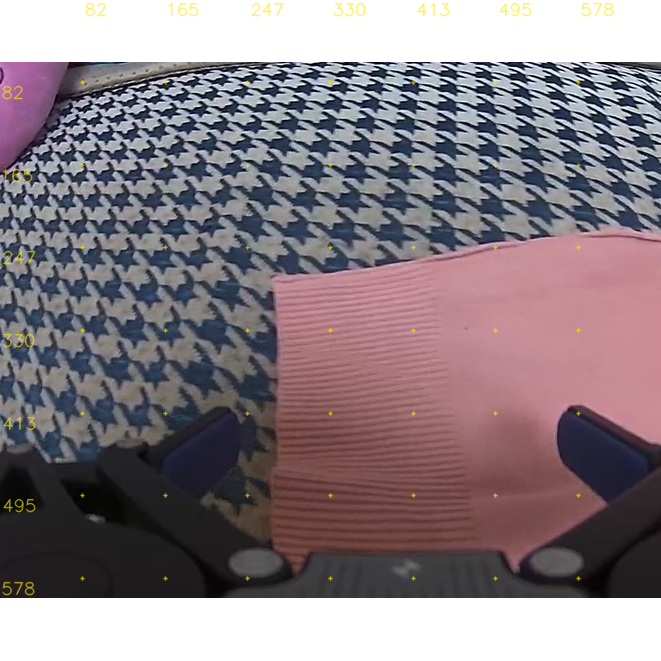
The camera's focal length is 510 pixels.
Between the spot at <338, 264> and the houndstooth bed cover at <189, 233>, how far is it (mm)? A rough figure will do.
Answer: Straight line: 84 mm.
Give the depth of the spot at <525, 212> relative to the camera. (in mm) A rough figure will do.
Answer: Somewhere near 230 mm.
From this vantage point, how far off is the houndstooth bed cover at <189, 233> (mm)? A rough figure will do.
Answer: Around 255 mm.
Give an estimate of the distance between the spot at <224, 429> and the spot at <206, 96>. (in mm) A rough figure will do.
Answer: Roughly 290 mm in a straight line.
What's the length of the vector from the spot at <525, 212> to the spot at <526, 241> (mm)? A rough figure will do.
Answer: Around 23 mm.
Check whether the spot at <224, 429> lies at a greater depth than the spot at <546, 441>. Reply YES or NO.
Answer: NO.
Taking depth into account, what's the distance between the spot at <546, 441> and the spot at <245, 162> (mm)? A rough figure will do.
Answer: Just about 217 mm.
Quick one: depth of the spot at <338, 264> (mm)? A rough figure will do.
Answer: Its depth is about 231 mm.
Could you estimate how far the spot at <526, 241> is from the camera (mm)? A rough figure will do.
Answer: Approximately 216 mm.
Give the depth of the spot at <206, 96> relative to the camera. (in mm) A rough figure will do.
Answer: Somewhere near 333 mm.
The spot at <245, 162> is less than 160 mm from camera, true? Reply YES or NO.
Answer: NO.
